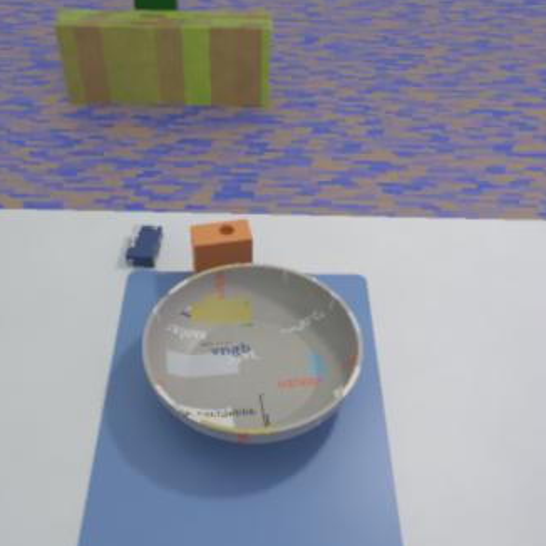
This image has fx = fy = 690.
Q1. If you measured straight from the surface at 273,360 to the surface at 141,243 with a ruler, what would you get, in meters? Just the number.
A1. 0.213

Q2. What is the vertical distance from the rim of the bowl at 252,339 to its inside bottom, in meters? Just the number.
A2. 0.044

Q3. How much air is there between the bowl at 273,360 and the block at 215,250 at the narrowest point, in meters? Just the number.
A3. 0.023

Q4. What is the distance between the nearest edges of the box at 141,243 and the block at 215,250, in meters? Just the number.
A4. 0.042

